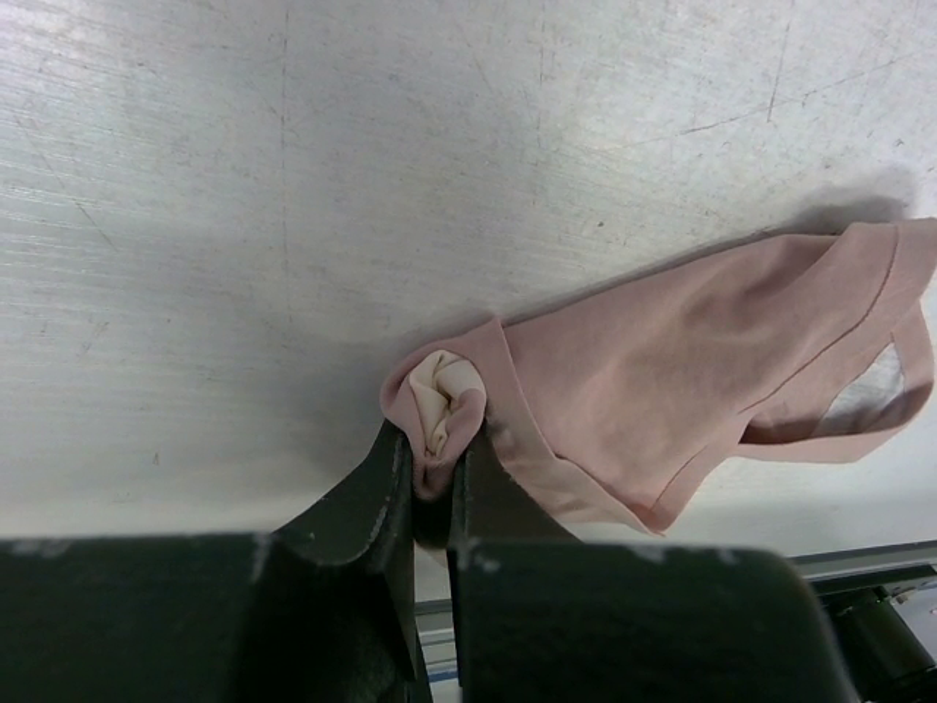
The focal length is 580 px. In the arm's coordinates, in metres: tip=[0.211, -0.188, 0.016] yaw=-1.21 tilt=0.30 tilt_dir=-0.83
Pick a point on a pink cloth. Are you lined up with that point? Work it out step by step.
Pink cloth: at (718, 358)
Going straight down, the gripper lands at: (440, 405)
Offset right in the image ≈ 0.075 m
Offset up in the image ≈ 0.008 m
Image right, in the arm's axes = (cos(yaw), sin(yaw)) = (cos(-1.21), sin(-1.21)) = (0.353, -0.936)
Image up, in the arm's axes = (-sin(yaw), cos(yaw)) = (0.936, 0.353)
Move = offset right × image right + offset up × image up = 0.075 × (0.353, -0.936) + 0.008 × (0.936, 0.353) = (0.034, -0.067) m
Goal = tip + move = (0.211, -0.188) + (0.034, -0.067) = (0.245, -0.255) m
Length of the move = √(0.034² + (-0.067)²) = 0.075 m
Lined up (within 0.02 m)? 0.075 ≥ 0.02, so no
